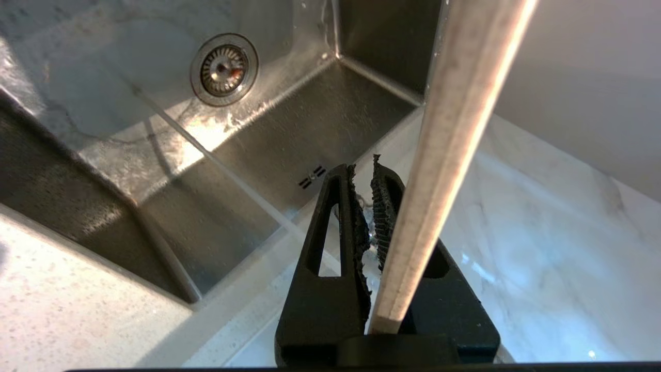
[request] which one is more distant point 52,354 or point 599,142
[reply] Point 599,142.
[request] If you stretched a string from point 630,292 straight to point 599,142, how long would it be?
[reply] Around 26.9 cm.
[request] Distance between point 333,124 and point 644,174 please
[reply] Around 56.5 cm.
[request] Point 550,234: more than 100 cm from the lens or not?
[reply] No.
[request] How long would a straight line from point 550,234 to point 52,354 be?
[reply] Around 69.4 cm.
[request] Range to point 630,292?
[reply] Around 51.4 cm.
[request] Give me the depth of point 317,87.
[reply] Around 64.2 cm.
